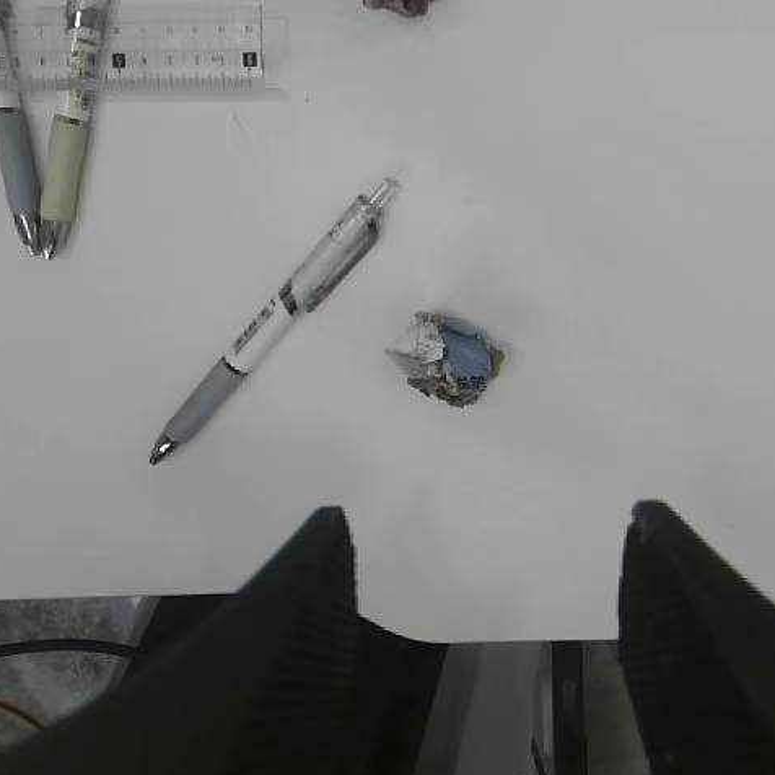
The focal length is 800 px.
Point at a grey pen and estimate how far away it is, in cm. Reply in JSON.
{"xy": [347, 243], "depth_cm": 30.0}
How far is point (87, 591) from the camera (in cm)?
34.8
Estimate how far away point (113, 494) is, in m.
0.338
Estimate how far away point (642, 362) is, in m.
0.305
